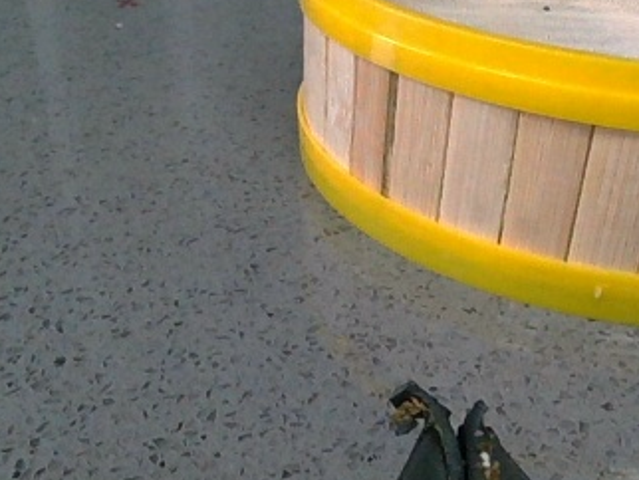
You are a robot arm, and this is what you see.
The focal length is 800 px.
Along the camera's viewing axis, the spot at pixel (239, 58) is 36.5 centimetres out.
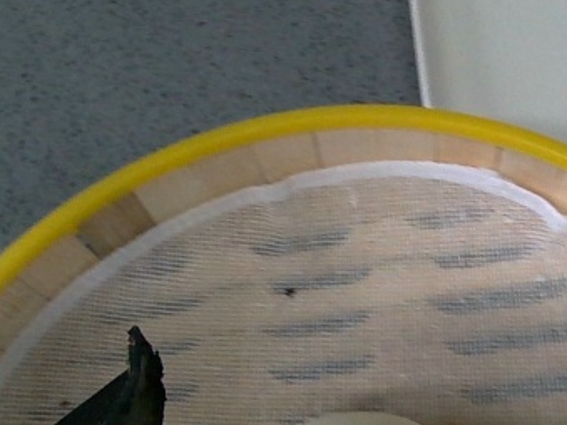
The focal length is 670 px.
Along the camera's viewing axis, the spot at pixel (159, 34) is 29.8 centimetres out.
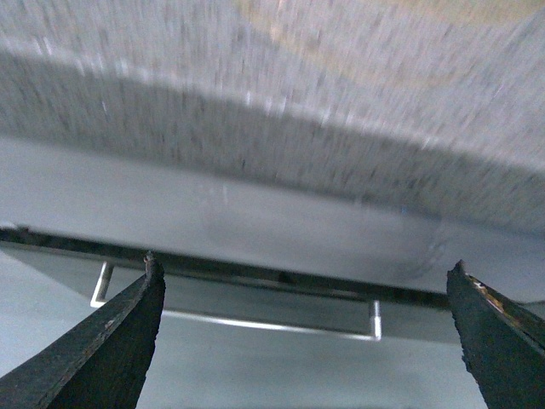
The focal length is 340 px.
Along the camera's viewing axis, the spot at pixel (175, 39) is 10.4 centimetres out.
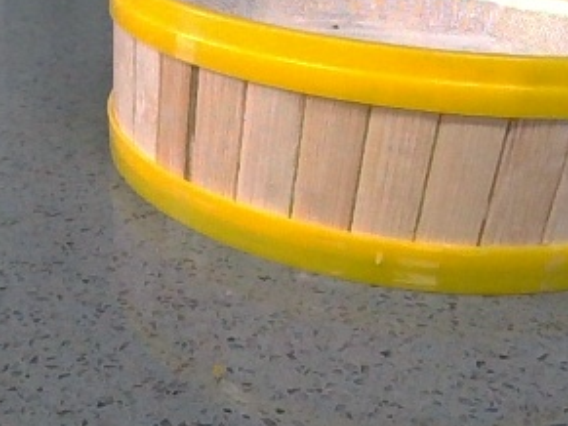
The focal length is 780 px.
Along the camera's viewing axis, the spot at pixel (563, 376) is 20.0 centimetres out.
